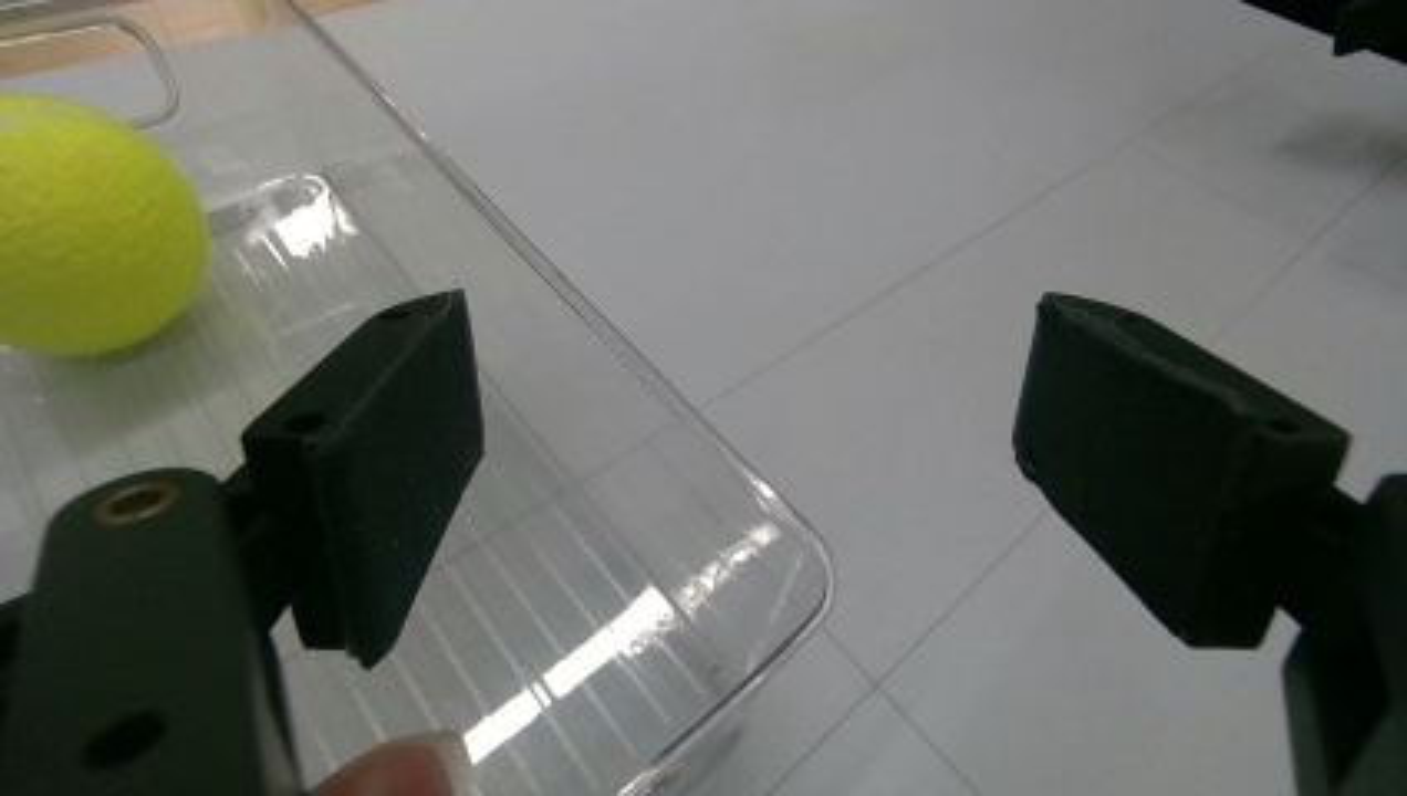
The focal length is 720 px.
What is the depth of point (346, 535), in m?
0.073
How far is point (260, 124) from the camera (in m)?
0.294
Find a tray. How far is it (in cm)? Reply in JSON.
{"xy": [628, 588], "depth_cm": 18.3}
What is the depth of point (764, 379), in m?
0.234
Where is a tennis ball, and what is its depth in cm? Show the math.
Pixel: (104, 240)
Opposite edges: (104, 114), (104, 349)
Apparent size = 349 - 114 = 235 px
True size: about 6.2 cm
Depth = focal length * true size / apparent size = 720 * 6.2 / 235 = 19.0 cm
